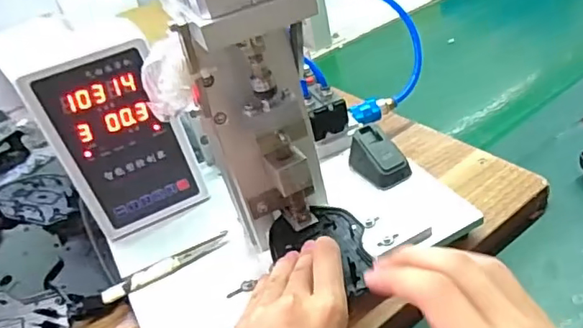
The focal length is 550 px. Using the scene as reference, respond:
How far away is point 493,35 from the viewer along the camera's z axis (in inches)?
45.42

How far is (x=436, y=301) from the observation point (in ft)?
0.774

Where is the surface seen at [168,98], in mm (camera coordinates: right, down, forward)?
(-78, -42, 387)

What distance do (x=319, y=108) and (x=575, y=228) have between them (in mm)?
287

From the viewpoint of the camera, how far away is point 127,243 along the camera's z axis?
1.867ft

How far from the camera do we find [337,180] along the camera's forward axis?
0.570 metres

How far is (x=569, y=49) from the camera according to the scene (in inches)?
40.53

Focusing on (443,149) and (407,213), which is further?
(443,149)

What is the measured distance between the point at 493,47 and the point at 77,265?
0.936 meters

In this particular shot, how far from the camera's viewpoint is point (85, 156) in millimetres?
526

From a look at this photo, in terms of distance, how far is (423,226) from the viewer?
47.6 centimetres

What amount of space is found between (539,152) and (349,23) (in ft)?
1.637

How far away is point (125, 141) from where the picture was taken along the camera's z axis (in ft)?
1.751

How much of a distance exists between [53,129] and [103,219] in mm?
97

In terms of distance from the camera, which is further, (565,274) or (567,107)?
(567,107)

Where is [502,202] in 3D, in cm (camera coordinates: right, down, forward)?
(20.8, 3.7, 51.6)

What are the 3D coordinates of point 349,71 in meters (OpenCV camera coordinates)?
(0.110, -0.164, 1.004)

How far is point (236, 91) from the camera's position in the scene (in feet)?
1.299

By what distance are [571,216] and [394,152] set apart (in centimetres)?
19.1

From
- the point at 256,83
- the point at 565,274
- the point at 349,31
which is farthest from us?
the point at 349,31

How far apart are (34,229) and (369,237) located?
1.114 feet

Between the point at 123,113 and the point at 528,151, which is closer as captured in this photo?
the point at 123,113

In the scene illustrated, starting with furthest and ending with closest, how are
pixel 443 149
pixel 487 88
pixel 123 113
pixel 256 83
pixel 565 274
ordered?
pixel 487 88 > pixel 443 149 > pixel 123 113 > pixel 565 274 > pixel 256 83
